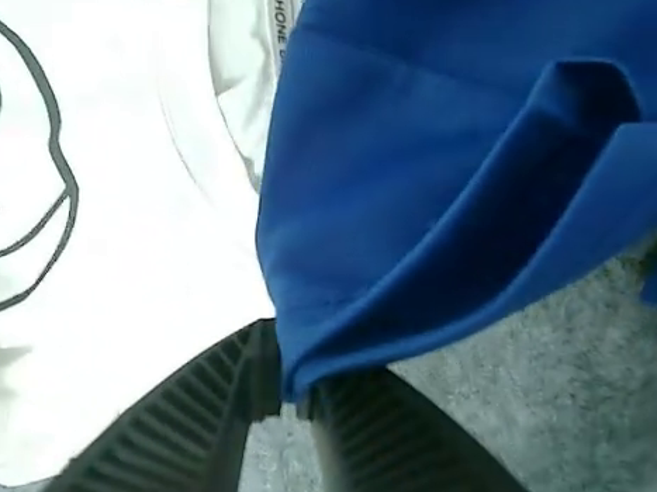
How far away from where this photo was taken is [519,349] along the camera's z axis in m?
0.232

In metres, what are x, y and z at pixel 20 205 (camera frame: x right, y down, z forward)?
(-0.108, -0.014, 0.222)

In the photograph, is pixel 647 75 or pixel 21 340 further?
pixel 21 340

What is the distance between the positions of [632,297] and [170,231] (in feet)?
0.527

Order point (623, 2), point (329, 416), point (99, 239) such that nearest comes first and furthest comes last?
1. point (329, 416)
2. point (623, 2)
3. point (99, 239)

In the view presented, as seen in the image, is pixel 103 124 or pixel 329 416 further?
pixel 103 124

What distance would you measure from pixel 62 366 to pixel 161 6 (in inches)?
5.10

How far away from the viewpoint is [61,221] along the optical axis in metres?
0.222

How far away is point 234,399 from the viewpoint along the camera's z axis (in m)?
0.109

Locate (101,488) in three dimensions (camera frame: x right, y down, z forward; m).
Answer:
(-0.030, 0.033, 0.086)

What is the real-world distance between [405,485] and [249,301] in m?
0.138

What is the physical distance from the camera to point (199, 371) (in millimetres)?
115

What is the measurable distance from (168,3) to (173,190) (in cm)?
6.0

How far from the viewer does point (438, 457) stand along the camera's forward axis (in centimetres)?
9.5

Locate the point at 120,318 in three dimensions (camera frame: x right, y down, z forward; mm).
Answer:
(-73, 25, 223)

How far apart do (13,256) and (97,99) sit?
66 mm

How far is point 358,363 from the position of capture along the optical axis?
12.0 cm

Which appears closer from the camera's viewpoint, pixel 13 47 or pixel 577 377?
pixel 13 47

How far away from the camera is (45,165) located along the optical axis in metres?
0.219

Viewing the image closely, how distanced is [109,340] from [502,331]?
0.140m

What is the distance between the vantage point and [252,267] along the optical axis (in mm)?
220

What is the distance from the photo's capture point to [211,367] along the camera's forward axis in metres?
0.117

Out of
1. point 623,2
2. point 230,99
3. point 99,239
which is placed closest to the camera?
point 623,2
